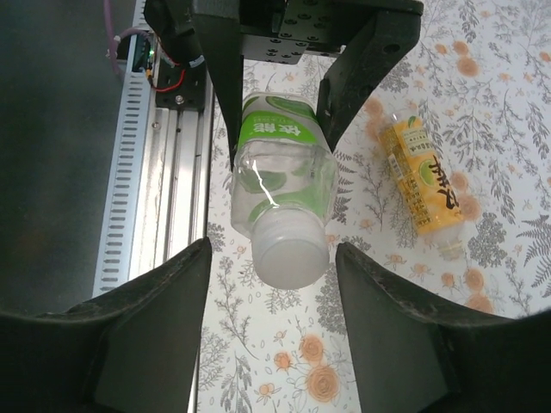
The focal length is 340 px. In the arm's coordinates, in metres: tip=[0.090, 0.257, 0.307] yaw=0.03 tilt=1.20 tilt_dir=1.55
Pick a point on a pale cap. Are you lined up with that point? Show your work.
Pale cap: at (294, 260)
Going straight down, the gripper lands at: (273, 248)
Gap right in the image ≈ 0.008 m
Gap up in the image ≈ -0.006 m
Image right, in the arm's axes = (cos(yaw), sin(yaw)) = (cos(0.03), sin(0.03)) = (1.000, 0.030)
Image up, in the arm's axes = (-sin(yaw), cos(yaw)) = (-0.030, 1.000)
Move = gap right × image right + gap up × image up = 0.008 × (1.000, 0.030) + (-0.006) × (-0.030, 1.000) = (0.008, -0.006) m
Target = tip + move = (0.090, 0.257) + (0.008, -0.006) = (0.098, 0.251) m
Distance to move = √(0.008² + (-0.006)²) = 0.010 m
Lined up (within 0.02 m)? 0.010 < 0.02, so yes
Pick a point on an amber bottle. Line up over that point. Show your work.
Amber bottle: at (422, 176)
Going straight down, the gripper lands at: (273, 248)
Gap right in the image ≈ 0.223 m
Gap up in the image ≈ 0.150 m
Image right, in the arm's axes = (cos(yaw), sin(yaw)) = (cos(0.03), sin(0.03)) = (1.000, 0.030)
Image up, in the arm's axes = (-sin(yaw), cos(yaw)) = (-0.030, 1.000)
Move = gap right × image right + gap up × image up = 0.223 × (1.000, 0.030) + 0.150 × (-0.030, 1.000) = (0.218, 0.157) m
Target = tip + move = (0.090, 0.257) + (0.218, 0.157) = (0.308, 0.414) m
Distance to move = √(0.218² + 0.157²) = 0.269 m
Already lined up (within 0.02 m)? 0.269 ≥ 0.02, so no
